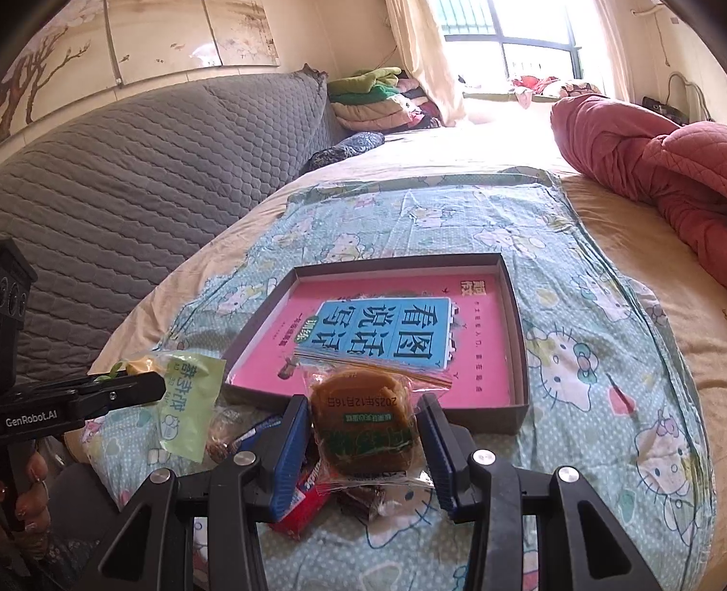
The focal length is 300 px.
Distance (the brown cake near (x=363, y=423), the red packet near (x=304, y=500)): 114 mm
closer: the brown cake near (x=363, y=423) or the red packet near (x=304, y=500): the brown cake
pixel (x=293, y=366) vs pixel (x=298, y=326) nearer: pixel (x=293, y=366)
